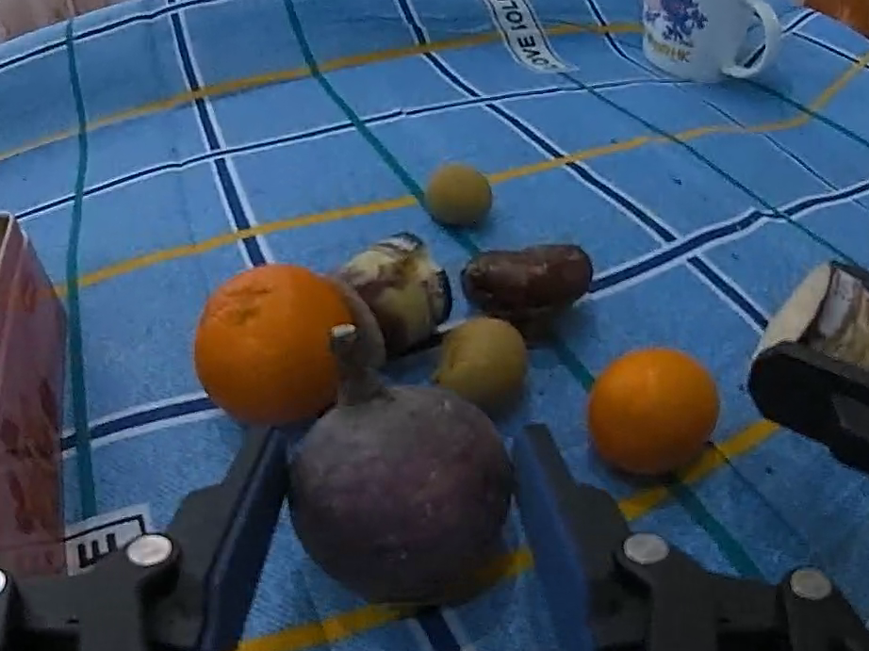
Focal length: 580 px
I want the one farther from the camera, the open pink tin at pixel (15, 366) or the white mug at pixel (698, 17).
The white mug
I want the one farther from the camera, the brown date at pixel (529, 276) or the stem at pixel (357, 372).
The brown date
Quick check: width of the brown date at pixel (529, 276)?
Approximately 0.040 m
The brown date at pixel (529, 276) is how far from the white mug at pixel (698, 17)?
Approximately 0.298 m
